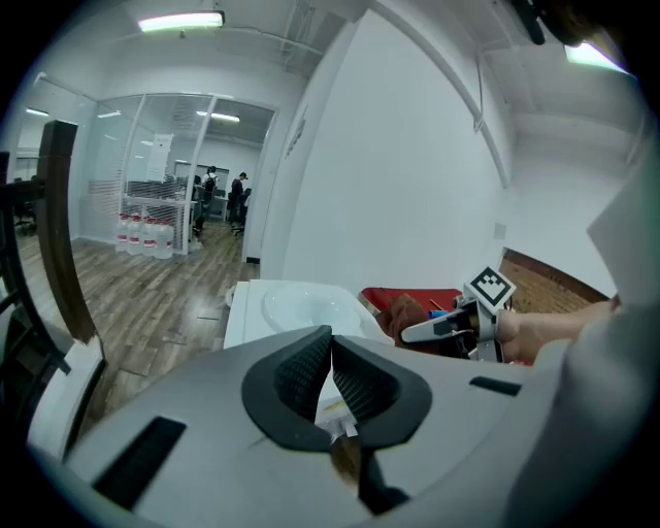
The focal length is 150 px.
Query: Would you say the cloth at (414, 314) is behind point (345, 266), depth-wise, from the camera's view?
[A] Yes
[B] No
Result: B
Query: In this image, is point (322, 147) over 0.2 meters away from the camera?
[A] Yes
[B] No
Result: A
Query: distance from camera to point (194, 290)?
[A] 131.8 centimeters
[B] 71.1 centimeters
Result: A
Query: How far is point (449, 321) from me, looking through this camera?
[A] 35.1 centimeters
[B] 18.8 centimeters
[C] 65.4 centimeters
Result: B
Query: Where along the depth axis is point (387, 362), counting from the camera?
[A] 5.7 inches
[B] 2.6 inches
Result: B
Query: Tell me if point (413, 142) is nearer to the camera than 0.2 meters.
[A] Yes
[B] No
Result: B
